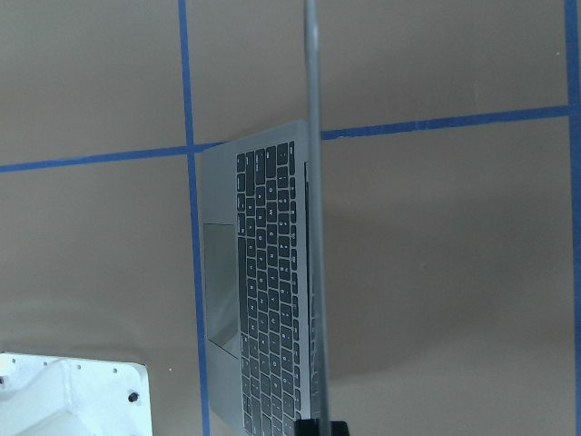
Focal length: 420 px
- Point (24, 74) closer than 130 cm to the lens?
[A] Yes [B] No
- [A] Yes
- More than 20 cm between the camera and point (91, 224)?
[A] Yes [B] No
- [A] Yes
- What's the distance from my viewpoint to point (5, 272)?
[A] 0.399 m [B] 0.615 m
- [B] 0.615 m
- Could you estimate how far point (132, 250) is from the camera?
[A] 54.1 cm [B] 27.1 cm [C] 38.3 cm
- [A] 54.1 cm
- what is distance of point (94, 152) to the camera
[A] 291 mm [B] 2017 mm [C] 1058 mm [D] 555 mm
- [D] 555 mm
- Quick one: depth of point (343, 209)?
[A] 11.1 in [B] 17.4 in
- [B] 17.4 in
